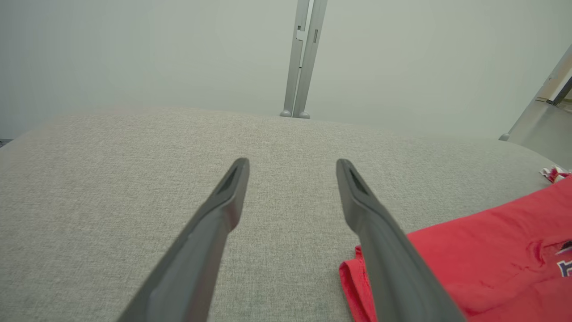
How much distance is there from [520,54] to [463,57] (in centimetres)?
23.9

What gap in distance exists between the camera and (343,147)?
0.351m

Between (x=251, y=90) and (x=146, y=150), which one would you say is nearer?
(x=146, y=150)

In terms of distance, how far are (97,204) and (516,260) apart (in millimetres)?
423

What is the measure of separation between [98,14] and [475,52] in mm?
1149

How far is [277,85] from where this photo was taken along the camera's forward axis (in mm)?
719

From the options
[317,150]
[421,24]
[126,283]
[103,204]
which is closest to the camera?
[126,283]

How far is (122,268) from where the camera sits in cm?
16.7

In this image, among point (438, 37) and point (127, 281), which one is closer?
point (127, 281)

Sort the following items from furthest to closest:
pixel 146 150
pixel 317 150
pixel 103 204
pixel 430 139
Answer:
pixel 430 139 → pixel 317 150 → pixel 146 150 → pixel 103 204

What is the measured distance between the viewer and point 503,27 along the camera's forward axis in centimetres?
67.3

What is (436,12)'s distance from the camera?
2.074 feet

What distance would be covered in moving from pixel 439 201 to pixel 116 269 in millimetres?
351

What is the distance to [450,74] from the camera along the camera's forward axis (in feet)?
2.468

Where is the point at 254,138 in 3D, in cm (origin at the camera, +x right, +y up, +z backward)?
(-4.9, 2.5, -34.2)

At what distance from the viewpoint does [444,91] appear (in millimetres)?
789

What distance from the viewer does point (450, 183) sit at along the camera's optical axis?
0.312 metres

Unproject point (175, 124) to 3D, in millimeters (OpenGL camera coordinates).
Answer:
(-178, 48, -352)

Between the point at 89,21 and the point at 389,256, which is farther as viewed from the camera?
the point at 89,21

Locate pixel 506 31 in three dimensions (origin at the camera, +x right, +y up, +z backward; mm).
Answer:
(735, 410, -680)

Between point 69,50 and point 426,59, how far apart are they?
108.8 centimetres

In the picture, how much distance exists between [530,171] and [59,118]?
84.6 centimetres

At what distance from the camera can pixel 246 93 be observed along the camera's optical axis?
2.369 ft
